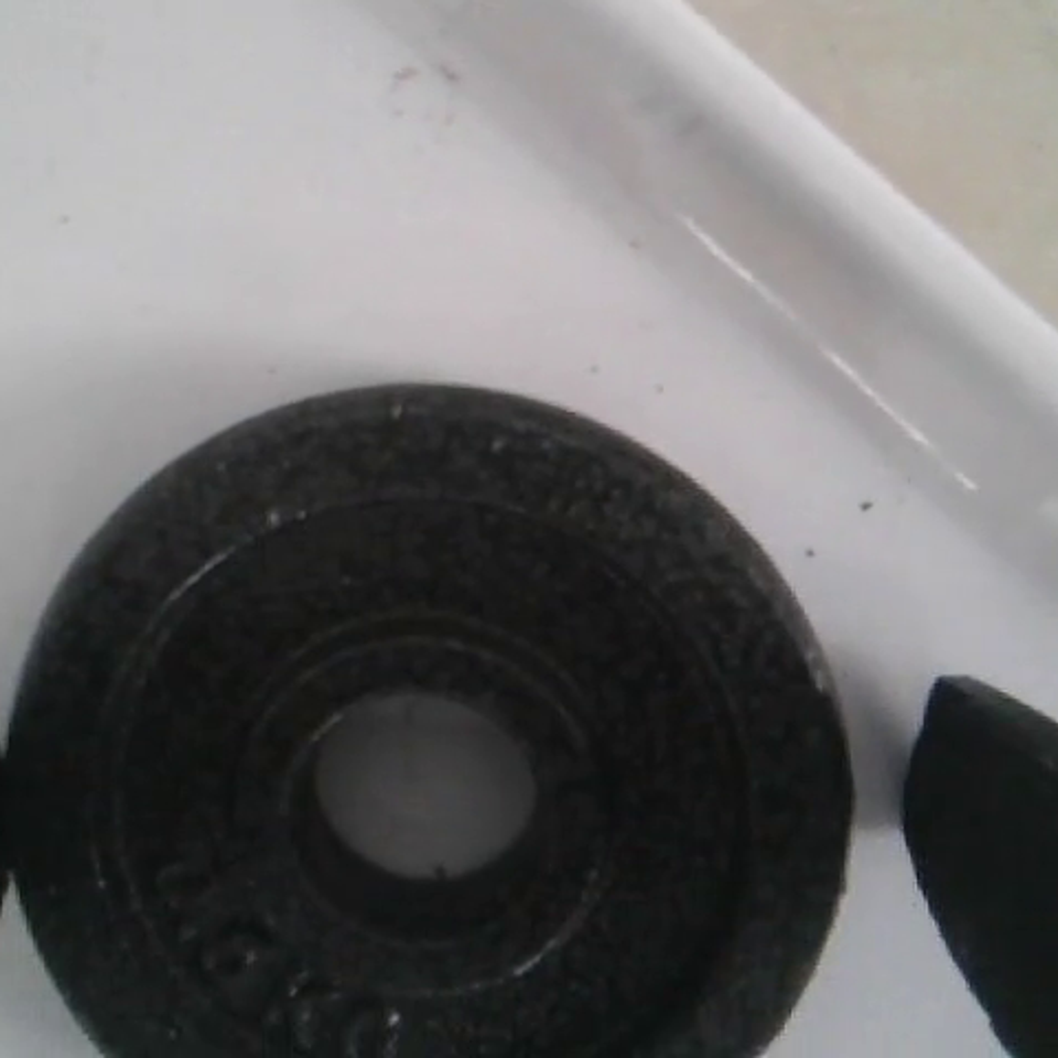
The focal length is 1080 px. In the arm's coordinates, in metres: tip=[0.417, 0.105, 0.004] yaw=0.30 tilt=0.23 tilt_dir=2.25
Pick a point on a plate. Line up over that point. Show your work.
Plate: pixel (649, 598)
Where the gripper would land: (481, 769)
Error right in the picture ≈ 0.018 m
Error up in the picture ≈ 0.023 m
Picture right, in the arm's axes = (cos(yaw), sin(yaw)) = (cos(0.30), sin(0.30)) = (0.955, 0.296)
Picture up, in the arm's axes = (-sin(yaw), cos(yaw)) = (-0.296, 0.955)
Move = error right · picture right + error up · picture up = 0.018 · (0.955, 0.296) + 0.023 · (-0.296, 0.955) = (0.010, 0.027) m
New position = tip + move = (0.417, 0.105) + (0.010, 0.027) = (0.427, 0.132) m
Distance to move = √(0.010² + 0.027²) = 0.029 m
Lined up already (within 0.02 m)? 0.029 ≥ 0.02, so no
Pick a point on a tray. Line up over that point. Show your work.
Tray: pixel (95, 219)
Where the gripper would land: (481, 769)
Error right in the picture ≈ -0.046 m
Error up in the picture ≈ 0.062 m
Picture right, in the arm's axes = (cos(yaw), sin(yaw)) = (cos(0.30), sin(0.30)) = (0.955, 0.296)
Picture up, in the arm's axes = (-sin(yaw), cos(yaw)) = (-0.296, 0.955)
Move = error right · picture right + error up · picture up = -0.046 · (0.955, 0.296) + 0.062 · (-0.296, 0.955) = (-0.062, 0.046) m
New position = tip + move = (0.417, 0.105) + (-0.062, 0.046) = (0.355, 0.151) m
Distance to move = √((-0.062)² + 0.046²) = 0.077 m
Lined up already (within 0.02 m)? 0.077 ≥ 0.02, so no
